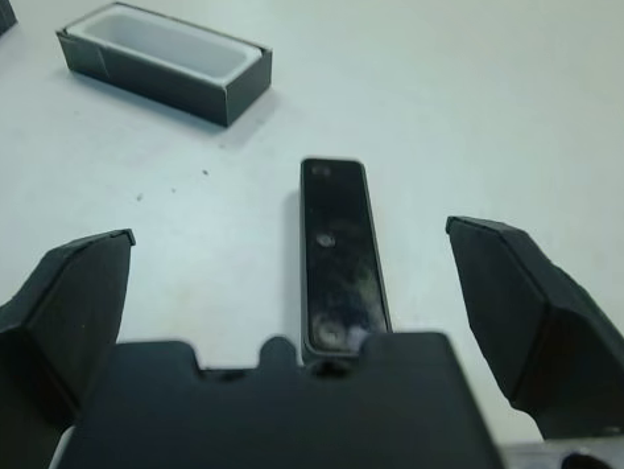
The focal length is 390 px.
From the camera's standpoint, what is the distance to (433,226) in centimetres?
17.3

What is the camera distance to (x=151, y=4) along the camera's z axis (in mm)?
282

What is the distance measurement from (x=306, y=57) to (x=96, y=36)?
0.123m

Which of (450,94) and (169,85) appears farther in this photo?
(450,94)

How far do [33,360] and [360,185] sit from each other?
12.5cm

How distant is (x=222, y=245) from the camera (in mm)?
153

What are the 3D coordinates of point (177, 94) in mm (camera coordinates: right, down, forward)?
(-69, -71, 199)

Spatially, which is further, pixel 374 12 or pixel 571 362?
pixel 374 12

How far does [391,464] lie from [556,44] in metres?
0.361

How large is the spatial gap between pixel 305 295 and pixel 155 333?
52 millimetres

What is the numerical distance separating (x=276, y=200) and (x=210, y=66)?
0.092 metres

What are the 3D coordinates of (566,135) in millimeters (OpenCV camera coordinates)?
(144, -56, 232)

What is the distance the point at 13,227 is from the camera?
145 millimetres

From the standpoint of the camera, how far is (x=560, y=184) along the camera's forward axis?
0.203 meters

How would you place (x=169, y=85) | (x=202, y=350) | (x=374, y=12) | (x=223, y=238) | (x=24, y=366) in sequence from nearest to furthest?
1. (x=24, y=366)
2. (x=202, y=350)
3. (x=223, y=238)
4. (x=169, y=85)
5. (x=374, y=12)

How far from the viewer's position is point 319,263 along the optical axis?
134 mm

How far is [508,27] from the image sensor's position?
1.061 feet

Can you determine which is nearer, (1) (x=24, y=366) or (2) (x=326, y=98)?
(1) (x=24, y=366)

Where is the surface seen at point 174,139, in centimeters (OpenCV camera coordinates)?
(-6.7, -4.7, 19.0)

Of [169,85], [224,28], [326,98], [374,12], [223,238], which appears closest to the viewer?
[223,238]

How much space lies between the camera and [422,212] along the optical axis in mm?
178

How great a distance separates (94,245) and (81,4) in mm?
271

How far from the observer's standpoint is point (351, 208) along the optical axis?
0.500 feet
